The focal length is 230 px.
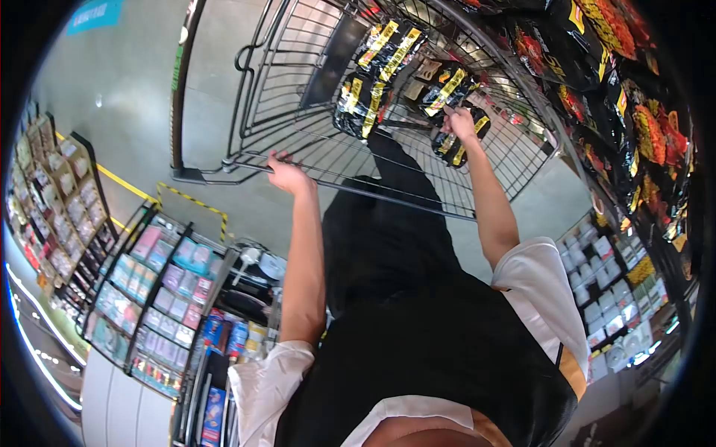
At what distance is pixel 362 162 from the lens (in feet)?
5.014

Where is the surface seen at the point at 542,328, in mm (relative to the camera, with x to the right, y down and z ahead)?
(183, 104, 150)

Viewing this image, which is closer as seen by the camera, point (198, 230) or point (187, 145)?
point (187, 145)

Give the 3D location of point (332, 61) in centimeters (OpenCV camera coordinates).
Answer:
(-5.7, -41.2, 47.8)

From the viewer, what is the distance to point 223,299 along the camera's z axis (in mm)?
2019

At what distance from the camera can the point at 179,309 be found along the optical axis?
4.255ft

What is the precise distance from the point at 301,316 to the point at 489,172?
1.445 feet

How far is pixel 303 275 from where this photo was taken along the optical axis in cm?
37.1

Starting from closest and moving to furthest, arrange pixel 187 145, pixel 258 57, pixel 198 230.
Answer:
1. pixel 258 57
2. pixel 187 145
3. pixel 198 230

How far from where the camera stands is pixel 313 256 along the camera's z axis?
39.0 cm

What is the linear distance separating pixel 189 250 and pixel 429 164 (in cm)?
207.1

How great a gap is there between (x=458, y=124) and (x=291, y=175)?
1.279 feet

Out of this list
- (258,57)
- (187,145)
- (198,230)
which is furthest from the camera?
(198,230)

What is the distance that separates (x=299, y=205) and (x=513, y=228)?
0.398 meters

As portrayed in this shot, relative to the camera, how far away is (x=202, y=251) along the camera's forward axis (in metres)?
1.757

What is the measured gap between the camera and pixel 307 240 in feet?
1.302

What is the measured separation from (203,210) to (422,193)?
181.8cm

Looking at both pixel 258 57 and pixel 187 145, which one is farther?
pixel 187 145

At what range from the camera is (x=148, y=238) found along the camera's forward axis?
1.470m

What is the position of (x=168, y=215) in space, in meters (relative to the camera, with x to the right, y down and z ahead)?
(-1.845, -0.070, 1.709)

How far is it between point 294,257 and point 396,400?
0.286 meters

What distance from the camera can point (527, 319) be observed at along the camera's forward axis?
17.1cm
